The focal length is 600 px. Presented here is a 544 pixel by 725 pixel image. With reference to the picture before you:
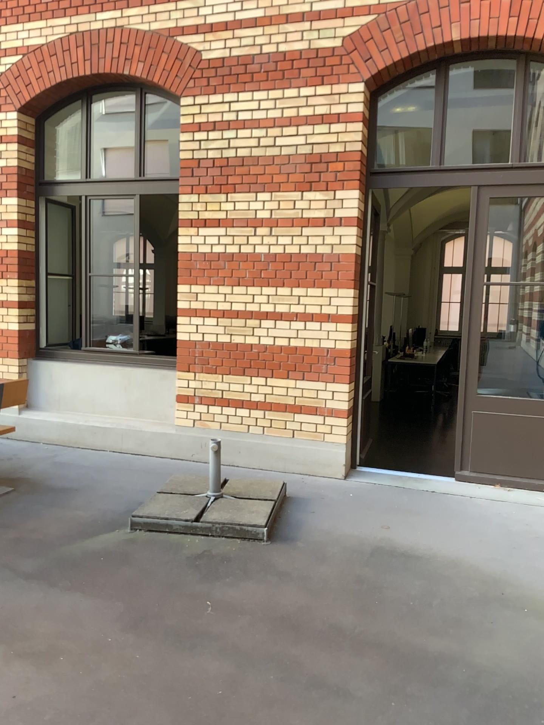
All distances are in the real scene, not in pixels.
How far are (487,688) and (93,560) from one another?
203 cm

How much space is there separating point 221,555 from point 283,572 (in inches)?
15.4

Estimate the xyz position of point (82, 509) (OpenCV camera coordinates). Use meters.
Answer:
(-1.26, 0.99, 3.98)

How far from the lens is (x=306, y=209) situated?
4836mm

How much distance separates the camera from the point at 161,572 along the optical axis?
3.14m

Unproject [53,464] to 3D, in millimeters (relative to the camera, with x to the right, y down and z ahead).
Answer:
(-1764, 838, 4844)

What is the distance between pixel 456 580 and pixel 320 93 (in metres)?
3.66

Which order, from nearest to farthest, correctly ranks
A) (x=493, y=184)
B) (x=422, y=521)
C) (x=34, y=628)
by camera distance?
(x=34, y=628) < (x=422, y=521) < (x=493, y=184)

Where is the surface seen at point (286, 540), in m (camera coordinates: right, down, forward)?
(0.08, 1.08, 3.60)

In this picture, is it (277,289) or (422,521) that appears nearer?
(422,521)

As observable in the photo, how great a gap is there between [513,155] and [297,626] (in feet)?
12.2

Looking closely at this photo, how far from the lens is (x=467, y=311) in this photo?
4.83m

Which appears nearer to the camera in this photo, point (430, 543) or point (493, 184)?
point (430, 543)

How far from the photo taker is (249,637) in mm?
2570

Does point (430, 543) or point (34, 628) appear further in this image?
point (430, 543)

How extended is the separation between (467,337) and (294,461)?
172 centimetres

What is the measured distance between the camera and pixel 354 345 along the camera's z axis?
4.85 meters

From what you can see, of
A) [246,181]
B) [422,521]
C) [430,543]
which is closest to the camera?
[430,543]

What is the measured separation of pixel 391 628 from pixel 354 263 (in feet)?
9.47

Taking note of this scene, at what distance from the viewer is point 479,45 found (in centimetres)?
442

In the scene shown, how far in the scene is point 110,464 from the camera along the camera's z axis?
195 inches

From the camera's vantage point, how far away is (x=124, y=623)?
2.64 meters

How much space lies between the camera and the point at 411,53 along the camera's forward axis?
179 inches
